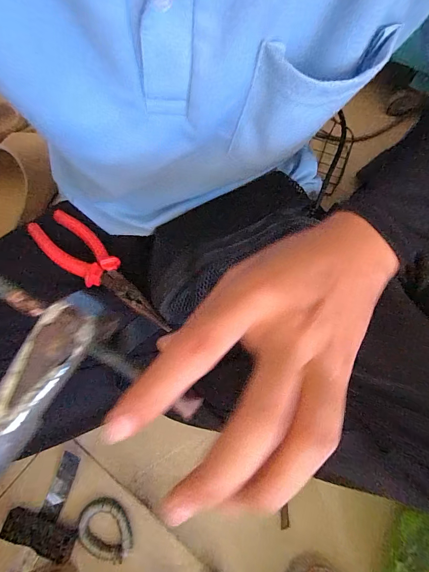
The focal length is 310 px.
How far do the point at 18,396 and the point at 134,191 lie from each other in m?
0.20

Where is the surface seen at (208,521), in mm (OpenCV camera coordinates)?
(-8, 321, 425)

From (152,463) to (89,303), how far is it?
260 mm

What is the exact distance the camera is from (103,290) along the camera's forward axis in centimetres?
33.5

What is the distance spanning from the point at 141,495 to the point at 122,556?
67mm

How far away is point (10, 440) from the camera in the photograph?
0.452 feet

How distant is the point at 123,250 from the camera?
36.2cm

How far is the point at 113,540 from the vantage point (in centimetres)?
39.9

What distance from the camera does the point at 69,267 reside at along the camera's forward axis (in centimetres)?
33.3

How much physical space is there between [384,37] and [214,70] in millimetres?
99

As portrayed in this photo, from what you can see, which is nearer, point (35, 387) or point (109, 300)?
point (35, 387)

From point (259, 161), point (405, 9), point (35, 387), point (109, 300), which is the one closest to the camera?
point (35, 387)

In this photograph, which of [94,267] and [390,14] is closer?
[390,14]

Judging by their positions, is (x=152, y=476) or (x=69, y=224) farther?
(x=152, y=476)

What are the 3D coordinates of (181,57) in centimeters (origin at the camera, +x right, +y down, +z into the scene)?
(-2.0, -13.5, 18.4)

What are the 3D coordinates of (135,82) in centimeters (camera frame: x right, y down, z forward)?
(-5.0, -13.0, 19.9)

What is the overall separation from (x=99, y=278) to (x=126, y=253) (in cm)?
4.5

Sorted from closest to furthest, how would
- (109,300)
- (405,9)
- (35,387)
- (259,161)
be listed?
1. (35,387)
2. (405,9)
3. (259,161)
4. (109,300)

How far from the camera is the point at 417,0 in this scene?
16.3 centimetres

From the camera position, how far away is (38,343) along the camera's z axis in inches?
5.38

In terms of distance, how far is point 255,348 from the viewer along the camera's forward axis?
13.9 cm

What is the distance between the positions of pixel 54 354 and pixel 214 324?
73 millimetres

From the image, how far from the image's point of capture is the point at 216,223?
1.085 feet
